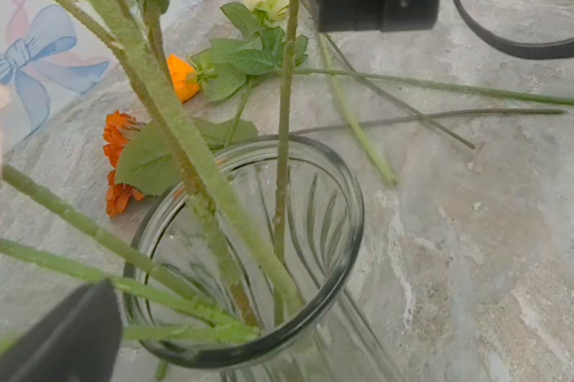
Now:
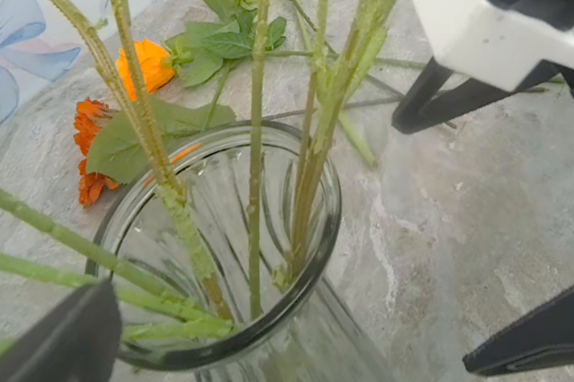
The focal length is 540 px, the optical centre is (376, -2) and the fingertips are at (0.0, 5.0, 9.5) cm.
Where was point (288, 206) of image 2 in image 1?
[312, 218]
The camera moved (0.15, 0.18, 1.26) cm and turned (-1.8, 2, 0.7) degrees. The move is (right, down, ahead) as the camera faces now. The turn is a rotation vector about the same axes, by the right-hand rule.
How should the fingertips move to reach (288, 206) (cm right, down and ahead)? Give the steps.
In image 1: (312, 218)
Lens distortion: small
With the camera's turn undone = (312, 218) rotated by (1.8, -2, -0.7) degrees = (296, 200)
Shift in x = 296 − 288 = 8 px, too small to triangulate
Depth by eye ≈ 22.7 cm
Right of the camera ≈ -3.7 cm
Down from the camera ≈ 8.2 cm
From the fingertips = (right, down, depth) − fingertips = (-3.7, 8.2, 22.7) − (0.0, 5.0, 9.5) = (-3.7, 3.2, 13.2) cm
Between the fingers? no
